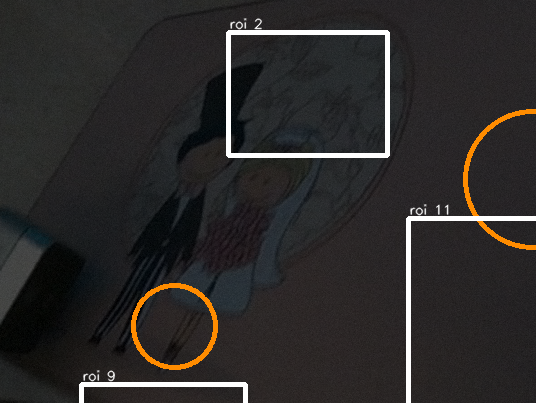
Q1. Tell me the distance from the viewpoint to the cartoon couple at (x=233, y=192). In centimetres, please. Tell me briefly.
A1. Roughly 23.0 cm.

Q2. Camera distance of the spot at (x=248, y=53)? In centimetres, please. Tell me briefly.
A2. About 26.3 cm from the camera.

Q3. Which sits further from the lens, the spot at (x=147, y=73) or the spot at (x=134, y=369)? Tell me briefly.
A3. the spot at (x=147, y=73)

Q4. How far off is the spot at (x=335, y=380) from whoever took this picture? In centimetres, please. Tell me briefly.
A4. It's about 17.2 cm away.

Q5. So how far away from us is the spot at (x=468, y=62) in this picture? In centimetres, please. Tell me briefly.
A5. Depth: 20.4 cm.

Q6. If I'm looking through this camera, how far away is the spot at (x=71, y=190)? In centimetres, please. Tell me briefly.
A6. Somewhere near 28.8 cm.

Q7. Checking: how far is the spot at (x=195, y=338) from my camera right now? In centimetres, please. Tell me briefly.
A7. Roughly 20.4 cm.

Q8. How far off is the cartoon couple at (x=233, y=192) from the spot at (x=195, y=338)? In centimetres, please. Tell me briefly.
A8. My estimate is 5.1 cm.

